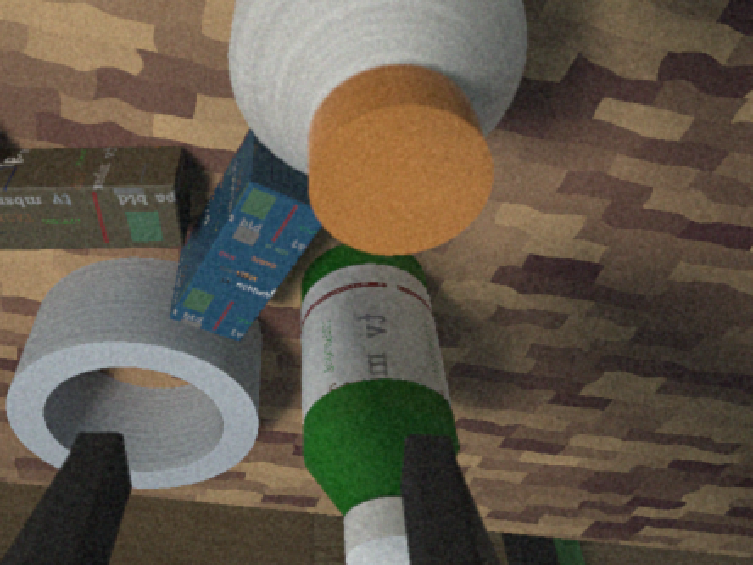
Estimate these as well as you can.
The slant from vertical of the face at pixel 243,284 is 90°.
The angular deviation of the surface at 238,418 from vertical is 90°.
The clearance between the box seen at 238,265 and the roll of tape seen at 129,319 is 0.8 centimetres.
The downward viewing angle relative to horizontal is 46°.
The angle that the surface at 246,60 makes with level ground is 57°.
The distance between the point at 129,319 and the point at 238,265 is 5.6 centimetres.
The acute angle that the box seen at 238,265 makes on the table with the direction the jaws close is 61°.
